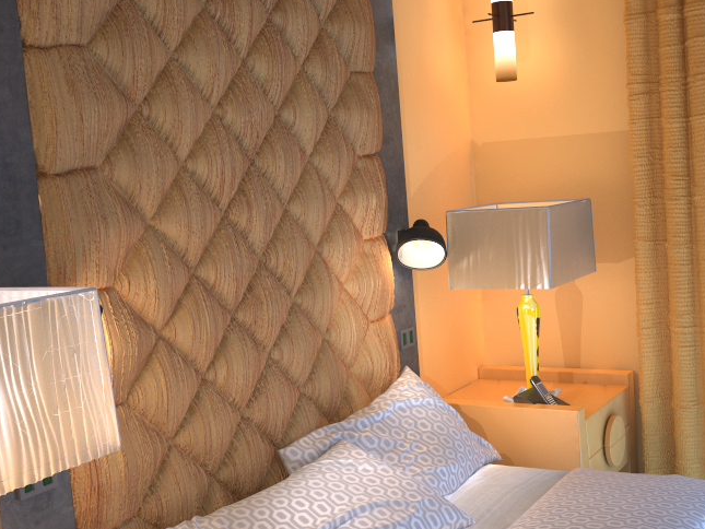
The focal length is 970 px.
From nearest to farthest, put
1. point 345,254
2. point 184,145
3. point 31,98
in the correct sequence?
1. point 31,98
2. point 184,145
3. point 345,254

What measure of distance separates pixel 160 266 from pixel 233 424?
535mm

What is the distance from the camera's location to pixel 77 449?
170 centimetres

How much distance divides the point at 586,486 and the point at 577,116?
1.73 metres

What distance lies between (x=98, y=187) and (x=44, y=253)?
8.3 inches

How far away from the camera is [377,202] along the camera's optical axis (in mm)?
3430

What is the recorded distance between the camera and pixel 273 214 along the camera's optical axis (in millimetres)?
2952

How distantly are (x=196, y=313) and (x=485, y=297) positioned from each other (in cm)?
198

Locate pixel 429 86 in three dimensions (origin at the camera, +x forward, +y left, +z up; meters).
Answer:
(3.99, -0.32, 0.73)

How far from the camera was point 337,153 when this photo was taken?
324 cm

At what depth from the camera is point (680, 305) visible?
3.66 meters

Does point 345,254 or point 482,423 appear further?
point 482,423

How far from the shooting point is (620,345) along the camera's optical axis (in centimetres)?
404

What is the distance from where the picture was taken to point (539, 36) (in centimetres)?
408

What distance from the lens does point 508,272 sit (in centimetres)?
352

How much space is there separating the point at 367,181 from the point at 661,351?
140cm

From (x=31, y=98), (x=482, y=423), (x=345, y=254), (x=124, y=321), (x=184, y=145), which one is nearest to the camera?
(x=31, y=98)

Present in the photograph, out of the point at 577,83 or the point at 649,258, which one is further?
the point at 577,83

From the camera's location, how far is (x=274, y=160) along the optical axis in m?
2.97

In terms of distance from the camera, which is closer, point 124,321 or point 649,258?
point 124,321

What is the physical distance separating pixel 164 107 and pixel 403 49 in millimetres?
1483

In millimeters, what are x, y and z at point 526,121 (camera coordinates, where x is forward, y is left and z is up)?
(4154, -752, 618)

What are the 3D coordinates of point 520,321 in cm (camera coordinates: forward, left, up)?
(375, -66, -22)
